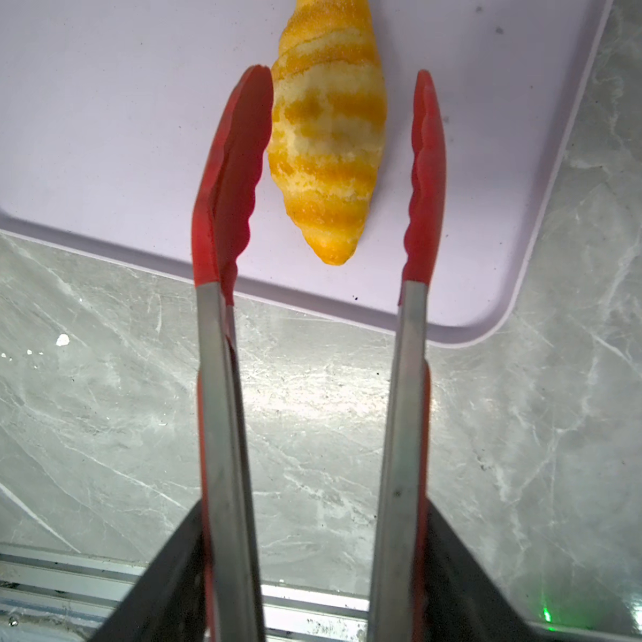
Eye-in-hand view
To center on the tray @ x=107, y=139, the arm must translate left.
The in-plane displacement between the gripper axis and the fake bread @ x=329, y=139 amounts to 0.011 m to the right and 0.078 m up.
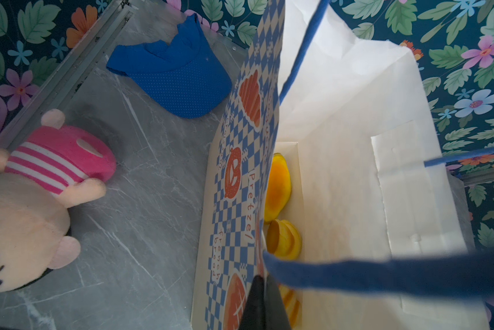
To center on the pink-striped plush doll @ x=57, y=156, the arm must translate left.
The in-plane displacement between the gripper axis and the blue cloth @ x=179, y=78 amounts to 0.156 m to the left and 0.076 m up.
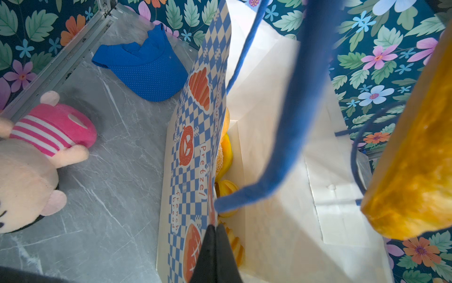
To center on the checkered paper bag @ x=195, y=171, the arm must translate left.
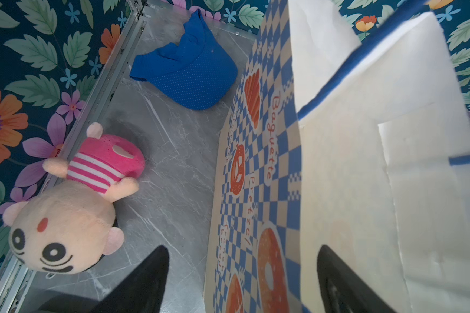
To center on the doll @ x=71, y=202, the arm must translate left.
